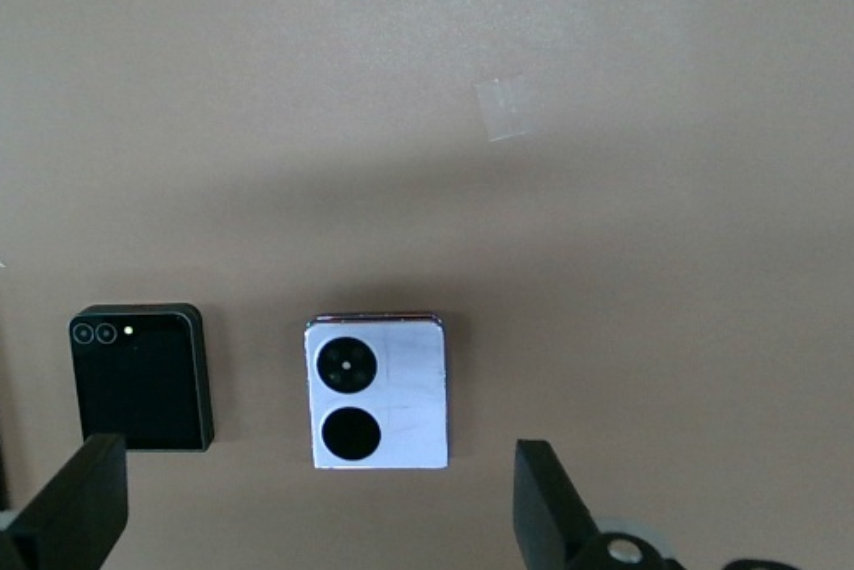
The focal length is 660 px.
Prompt: Turned upside down, would this picture show the small squarish black phone at <143, 376> on the gripper's right? Format: JSON
Response: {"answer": "yes"}

Prompt: To close the gap between the lilac phone at <380, 393> and the small squarish black phone at <143, 376> by moving only the lilac phone at <380, 393>, which way should the arm slide it in the image, left or right? Format: JSON
Response: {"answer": "left"}

